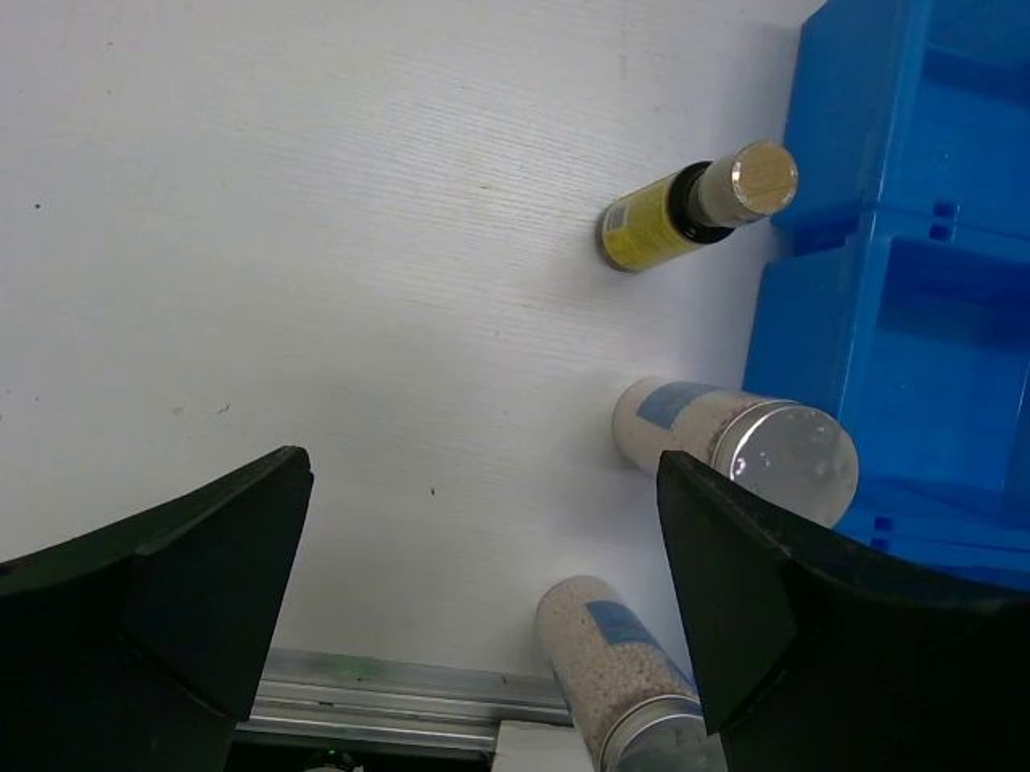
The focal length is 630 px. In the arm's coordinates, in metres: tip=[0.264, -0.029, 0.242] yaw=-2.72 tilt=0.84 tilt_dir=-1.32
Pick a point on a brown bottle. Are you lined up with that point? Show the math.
Brown bottle: at (696, 211)
Spot straight below the gripper: (426, 398)
Error right in the picture ≈ 0.110 m
Error up in the picture ≈ 0.088 m
Picture right, in the arm's axes = (cos(yaw), sin(yaw)) = (cos(-2.72), sin(-2.72)) = (-0.912, -0.409)
Picture up, in the arm's axes = (-sin(yaw), cos(yaw)) = (0.409, -0.912)
Move = error right * picture right + error up * picture up = 0.110 * (-0.912, -0.409) + 0.088 * (0.409, -0.912) = (-0.064, -0.125) m
New position = tip + move = (0.264, -0.029) + (-0.064, -0.125) = (0.200, -0.154) m
Length of the move = sqrt((-0.064)^2 + (-0.125)^2) = 0.140 m
Lined up (within 0.02 m)? 0.140 >= 0.02, so no
